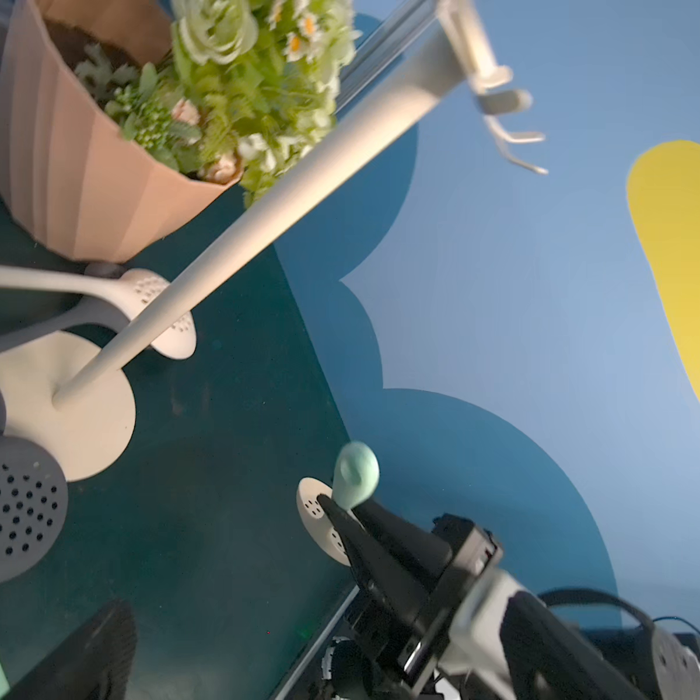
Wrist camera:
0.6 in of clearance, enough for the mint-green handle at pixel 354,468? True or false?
False
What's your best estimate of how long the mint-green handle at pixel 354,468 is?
1.5 in
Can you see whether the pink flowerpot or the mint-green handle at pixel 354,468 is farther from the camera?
The pink flowerpot
